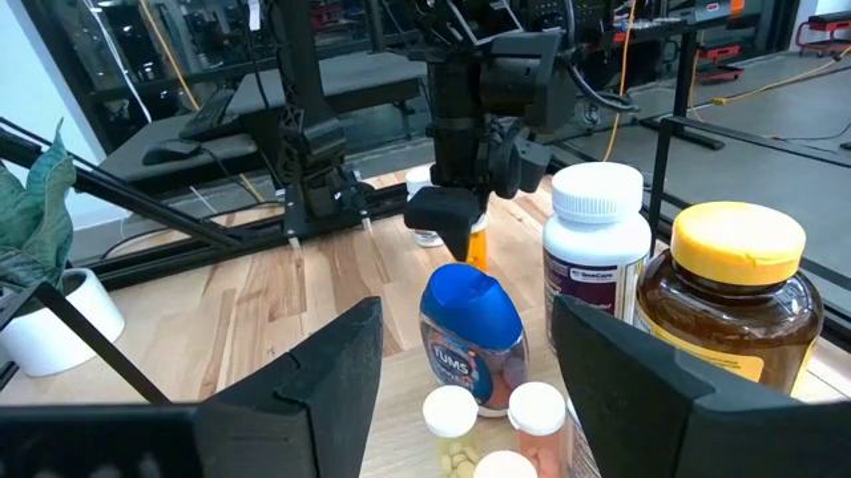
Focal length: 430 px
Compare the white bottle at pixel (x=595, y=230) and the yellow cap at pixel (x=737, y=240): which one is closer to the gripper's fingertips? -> yellow cap
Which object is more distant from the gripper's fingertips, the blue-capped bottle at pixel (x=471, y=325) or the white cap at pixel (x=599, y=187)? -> white cap
